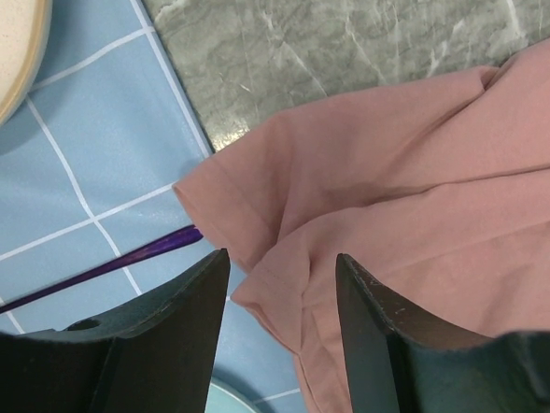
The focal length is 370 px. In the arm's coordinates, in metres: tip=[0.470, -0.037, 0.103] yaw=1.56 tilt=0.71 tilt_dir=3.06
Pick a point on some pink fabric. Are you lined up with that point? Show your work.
Pink fabric: pixel (453, 181)
Going straight down, the gripper lands at: (279, 231)
Gap right in the image ~ 0.112 m
Gap up in the image ~ 0.026 m
Image right, in the arm's axes = (cos(yaw), sin(yaw)) = (cos(1.56), sin(1.56)) = (0.011, 1.000)
Image up, in the arm's axes = (-sin(yaw), cos(yaw)) = (-1.000, 0.011)
Move = gap right * image right + gap up * image up = 0.112 * (0.011, 1.000) + 0.026 * (-1.000, 0.011) = (-0.025, 0.112) m
Target = tip + move = (0.470, -0.037) + (-0.025, 0.112) = (0.445, 0.075) m
Distance to move = sqrt((-0.025)**2 + 0.112**2) = 0.115 m
Lined up (within 0.02 m)? 0.115 >= 0.02, so no
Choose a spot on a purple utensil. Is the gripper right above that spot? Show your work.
Purple utensil: pixel (188, 235)
Going straight down, the gripper lands at: (279, 231)
Gap right in the image ~ -0.058 m
Gap up in the image ~ -0.009 m
Image right, in the arm's axes = (cos(yaw), sin(yaw)) = (cos(1.56), sin(1.56)) = (0.011, 1.000)
Image up, in the arm's axes = (-sin(yaw), cos(yaw)) = (-1.000, 0.011)
Move = gap right * image right + gap up * image up = -0.058 * (0.011, 1.000) + (-0.009) * (-1.000, 0.011) = (0.008, -0.058) m
Target = tip + move = (0.470, -0.037) + (0.008, -0.058) = (0.478, -0.095) m
Distance to move = sqrt(0.008**2 + (-0.058)**2) = 0.059 m
Lined up (within 0.02 m)? 0.059 >= 0.02, so no
